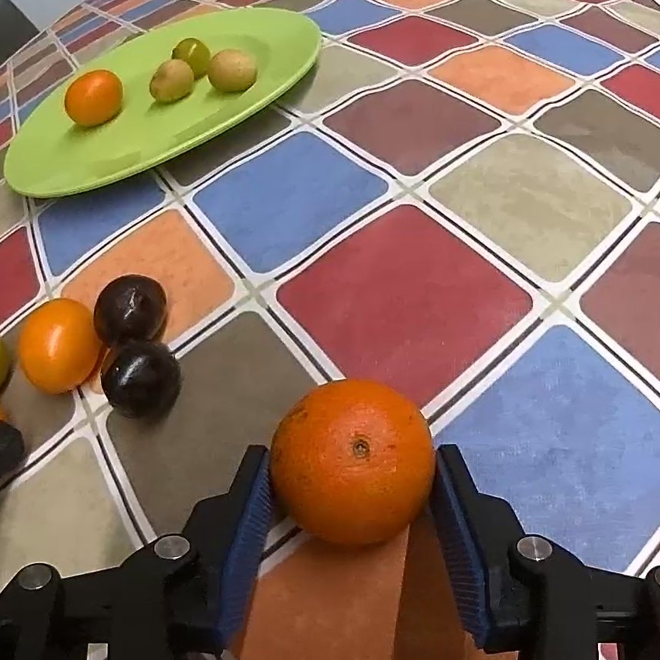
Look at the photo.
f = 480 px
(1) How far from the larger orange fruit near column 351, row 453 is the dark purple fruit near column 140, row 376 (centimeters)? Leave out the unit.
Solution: 7.0
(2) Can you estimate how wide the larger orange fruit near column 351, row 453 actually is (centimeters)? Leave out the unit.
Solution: 3.9
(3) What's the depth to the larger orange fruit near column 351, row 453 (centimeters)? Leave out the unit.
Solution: 10.4
